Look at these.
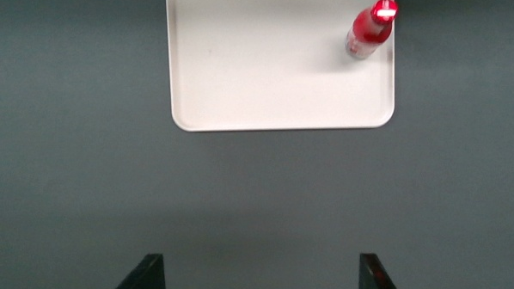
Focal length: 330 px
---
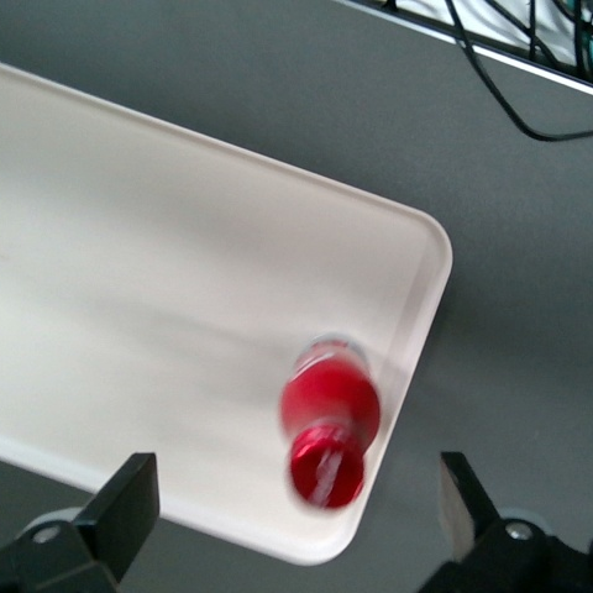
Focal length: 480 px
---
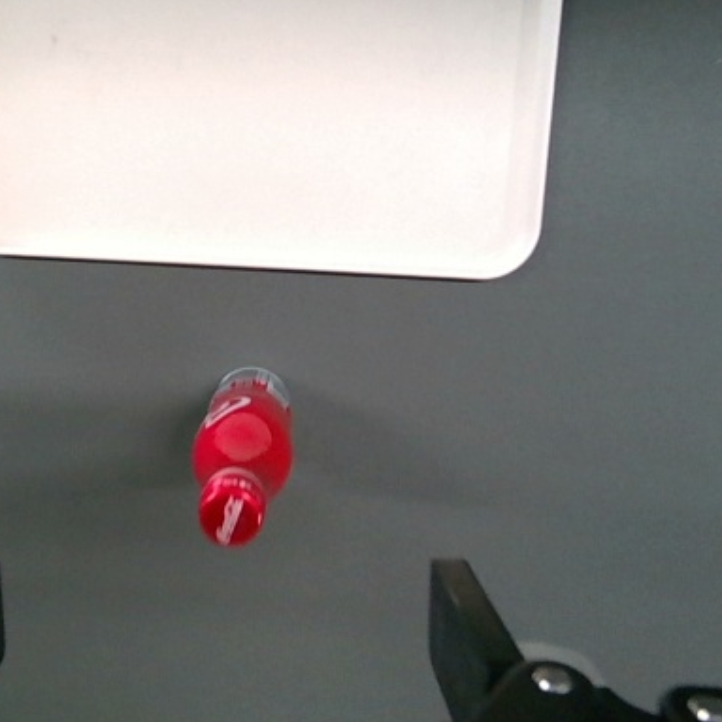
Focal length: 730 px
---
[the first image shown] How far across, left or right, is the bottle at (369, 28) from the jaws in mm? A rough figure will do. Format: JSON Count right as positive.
{"right_mm": 120}
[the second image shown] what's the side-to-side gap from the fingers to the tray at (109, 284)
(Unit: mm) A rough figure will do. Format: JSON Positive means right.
{"right_mm": -146}
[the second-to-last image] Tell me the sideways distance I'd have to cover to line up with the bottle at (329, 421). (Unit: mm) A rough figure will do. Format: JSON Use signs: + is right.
{"right_mm": 12}
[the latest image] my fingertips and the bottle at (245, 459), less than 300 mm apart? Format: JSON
{"value": true}
